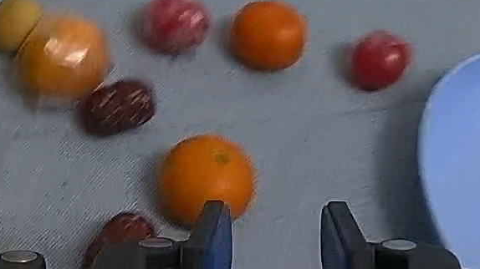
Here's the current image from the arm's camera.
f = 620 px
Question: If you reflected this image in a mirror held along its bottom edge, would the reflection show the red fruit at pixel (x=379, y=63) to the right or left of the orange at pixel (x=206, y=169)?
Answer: right

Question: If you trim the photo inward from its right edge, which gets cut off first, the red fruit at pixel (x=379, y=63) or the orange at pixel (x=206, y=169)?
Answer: the red fruit

